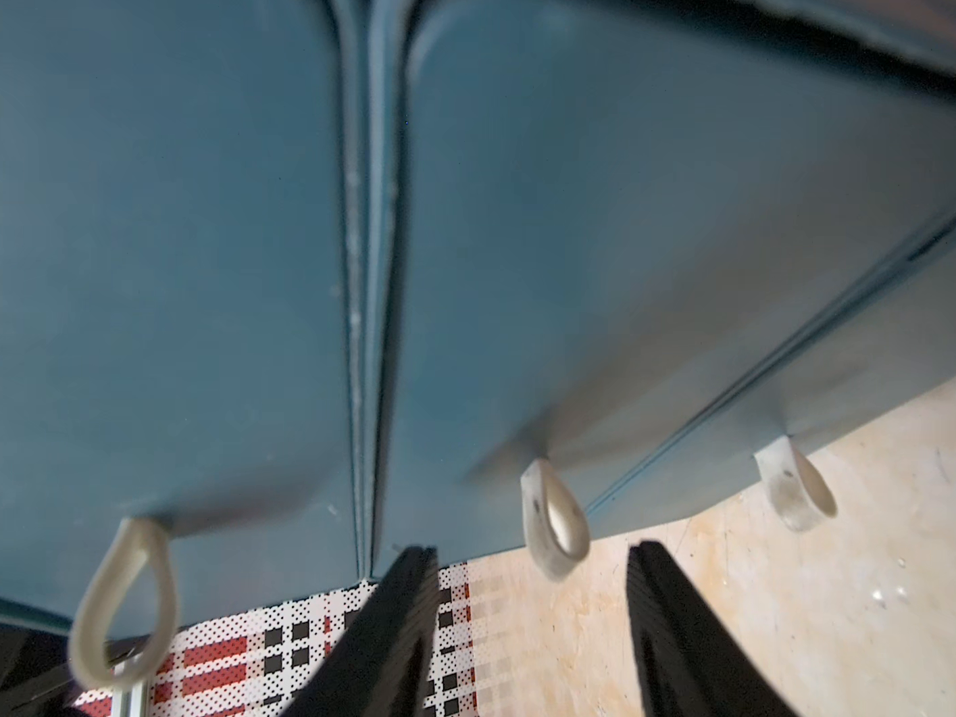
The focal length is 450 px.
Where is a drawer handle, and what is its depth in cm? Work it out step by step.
Location: (555, 526)
Edge pixels: (523, 536), (576, 500)
Size in the image = √((576 - 523)² + (536 - 500)²) = 64 px
True size ≈ 1.4 cm
Distance = focal length · true size / size in the image = 450 · 1.4 / 64 = 9.8 cm
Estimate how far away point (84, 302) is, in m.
0.04
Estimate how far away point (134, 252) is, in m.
0.04
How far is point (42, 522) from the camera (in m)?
0.07
